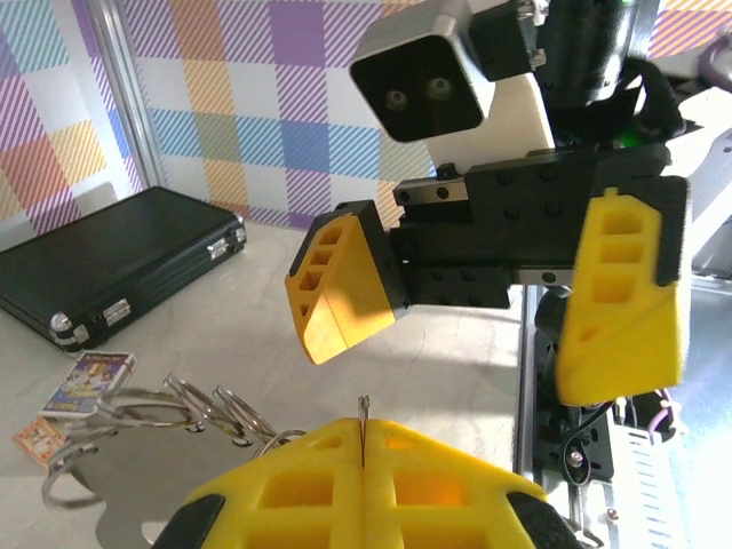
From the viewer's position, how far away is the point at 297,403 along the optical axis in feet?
1.587

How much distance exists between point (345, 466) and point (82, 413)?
0.482 m

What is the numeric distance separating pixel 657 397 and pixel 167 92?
0.881 m

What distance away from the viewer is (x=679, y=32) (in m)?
0.537

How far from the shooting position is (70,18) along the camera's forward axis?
2.307ft

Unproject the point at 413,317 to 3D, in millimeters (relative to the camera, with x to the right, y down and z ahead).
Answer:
(72, 55, 597)

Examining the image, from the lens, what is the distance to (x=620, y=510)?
0.388 meters

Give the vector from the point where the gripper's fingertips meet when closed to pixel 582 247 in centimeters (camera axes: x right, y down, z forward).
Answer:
(6.4, -4.3, 3.7)

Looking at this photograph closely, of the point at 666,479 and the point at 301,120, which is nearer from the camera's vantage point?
the point at 666,479

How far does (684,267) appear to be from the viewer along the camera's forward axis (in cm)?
11.4

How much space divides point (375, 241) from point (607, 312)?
0.362 feet

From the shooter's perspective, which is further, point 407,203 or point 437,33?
point 407,203

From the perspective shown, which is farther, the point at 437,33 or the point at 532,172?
the point at 532,172

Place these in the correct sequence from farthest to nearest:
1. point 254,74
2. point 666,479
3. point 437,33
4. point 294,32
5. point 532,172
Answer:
point 254,74, point 294,32, point 666,479, point 532,172, point 437,33

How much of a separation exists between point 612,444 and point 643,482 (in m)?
0.041

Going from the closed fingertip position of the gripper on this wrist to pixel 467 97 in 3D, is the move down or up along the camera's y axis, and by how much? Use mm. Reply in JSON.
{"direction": "up", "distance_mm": 94}

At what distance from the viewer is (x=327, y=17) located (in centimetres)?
65.6

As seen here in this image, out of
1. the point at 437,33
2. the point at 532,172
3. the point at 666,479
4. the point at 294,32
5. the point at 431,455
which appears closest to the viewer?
the point at 431,455

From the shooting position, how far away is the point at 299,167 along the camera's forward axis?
0.814 meters

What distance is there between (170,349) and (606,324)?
20.93 inches

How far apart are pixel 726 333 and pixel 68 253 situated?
0.869 metres

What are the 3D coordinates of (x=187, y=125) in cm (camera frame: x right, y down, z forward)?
(-32.4, -28.3, 83.8)

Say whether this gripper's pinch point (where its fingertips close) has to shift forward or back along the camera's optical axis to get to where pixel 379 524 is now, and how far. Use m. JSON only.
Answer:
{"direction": "back", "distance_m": 0.035}

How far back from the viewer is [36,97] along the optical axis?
0.673 metres

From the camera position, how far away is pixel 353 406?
0.479 meters

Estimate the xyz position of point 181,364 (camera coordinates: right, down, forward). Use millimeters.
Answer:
(-211, 104, 529)

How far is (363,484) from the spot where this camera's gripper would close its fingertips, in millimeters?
27
